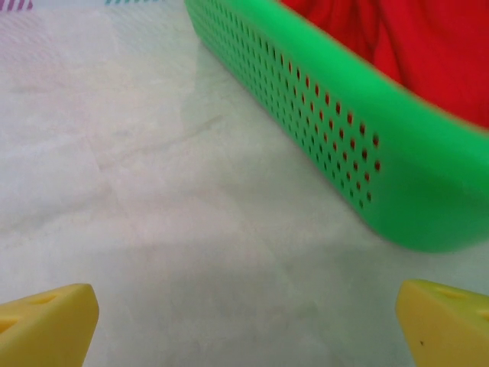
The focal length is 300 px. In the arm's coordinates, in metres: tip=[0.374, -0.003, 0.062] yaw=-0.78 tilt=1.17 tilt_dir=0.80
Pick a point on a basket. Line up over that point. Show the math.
Basket: pixel (415, 186)
Spot straight below the gripper: (247, 340)
Gap right in the picture ~ 0.062 m
Gap up in the picture ~ 0.036 m
Picture right, in the arm's axes = (cos(yaw), sin(yaw)) = (cos(-0.78), sin(-0.78)) = (0.711, -0.703)
Picture up, in the arm's axes = (-sin(yaw), cos(yaw)) = (0.703, 0.711)
Move = gap right * picture right + gap up * picture up = 0.062 * (0.711, -0.703) + 0.036 * (0.703, 0.711) = (0.069, -0.018) m
New position = tip + move = (0.374, -0.003) + (0.069, -0.018) = (0.443, -0.021) m
Length of the move = sqrt(0.069**2 + (-0.018)**2) = 0.071 m
Lined up before the move (within 0.02 m)? 0.071 >= 0.02, so no
